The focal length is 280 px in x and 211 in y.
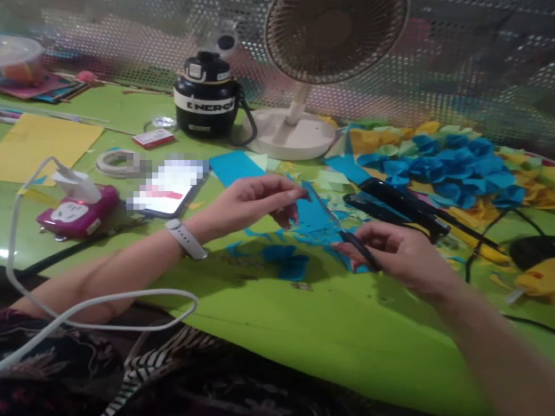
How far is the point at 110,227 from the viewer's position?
1.098ft

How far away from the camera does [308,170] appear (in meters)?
0.525

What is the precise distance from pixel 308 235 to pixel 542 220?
1.443 feet

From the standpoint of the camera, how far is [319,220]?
0.434m

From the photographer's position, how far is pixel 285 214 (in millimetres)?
308

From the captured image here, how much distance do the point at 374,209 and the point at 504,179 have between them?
0.742 ft

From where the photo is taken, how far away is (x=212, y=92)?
45.9 centimetres

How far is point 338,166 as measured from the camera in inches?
21.57

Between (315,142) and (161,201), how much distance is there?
0.329 m

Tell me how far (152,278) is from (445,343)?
0.305 meters

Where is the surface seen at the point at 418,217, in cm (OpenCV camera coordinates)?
(19.6, 1.8, 44.0)

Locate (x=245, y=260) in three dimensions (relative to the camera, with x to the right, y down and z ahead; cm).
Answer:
(-4.3, 8.8, 35.0)

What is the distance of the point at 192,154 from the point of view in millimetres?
477

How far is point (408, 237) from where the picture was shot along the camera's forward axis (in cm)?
29.4

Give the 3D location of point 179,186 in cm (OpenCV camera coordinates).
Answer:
(-15.2, -4.3, 41.0)

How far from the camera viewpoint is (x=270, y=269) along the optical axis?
1.145ft
